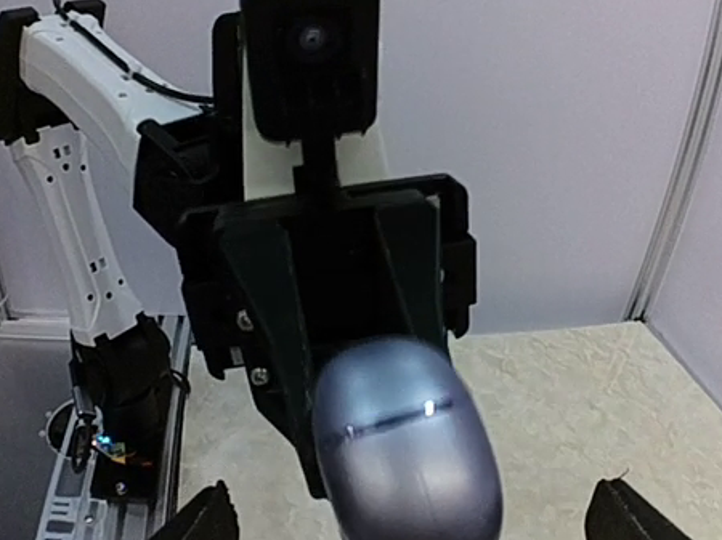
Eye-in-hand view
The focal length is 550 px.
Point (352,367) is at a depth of 3.2 inches.
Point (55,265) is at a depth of 26.7 inches.
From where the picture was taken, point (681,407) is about 25.6 inches away.
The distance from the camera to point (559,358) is 29.2 inches.
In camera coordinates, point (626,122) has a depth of 27.6 inches.
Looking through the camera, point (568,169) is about 28.5 inches away.
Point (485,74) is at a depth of 25.1 inches.
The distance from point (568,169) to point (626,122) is 4.5 inches.
